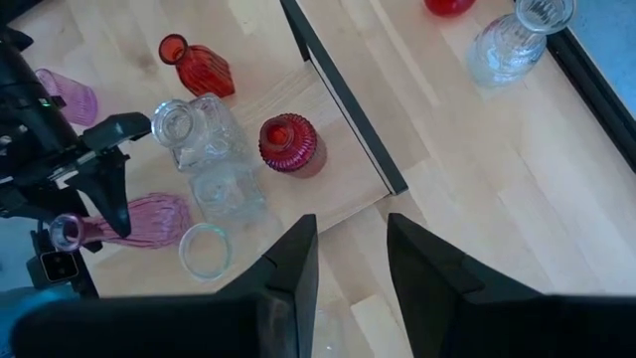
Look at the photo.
### If a box is put right beside the pink bottle vase located at 76,92 on its right-hand side in the picture, is it horizontally closer to the red vase located at 202,66 than the pink bottle vase located at 76,92 is?
Options: yes | no
yes

### Between the claim that the pink bottle vase located at 76,92 is further left than the red vase located at 202,66 and the claim that the red vase located at 202,66 is further left than the pink bottle vase located at 76,92, which is correct, the second claim or the first claim?
Options: the first claim | the second claim
the first claim

